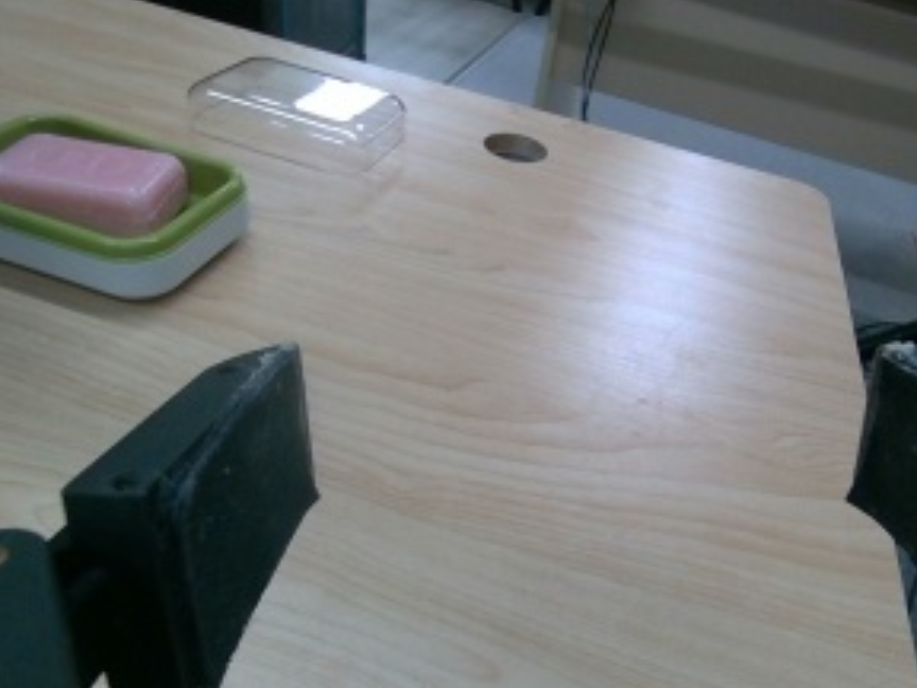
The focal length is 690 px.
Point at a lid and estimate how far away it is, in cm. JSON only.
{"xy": [294, 113], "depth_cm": 43.1}
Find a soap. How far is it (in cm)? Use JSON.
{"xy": [81, 179], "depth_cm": 30.8}
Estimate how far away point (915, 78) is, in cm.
108.5
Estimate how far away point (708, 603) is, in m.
0.255
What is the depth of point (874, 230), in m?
1.580
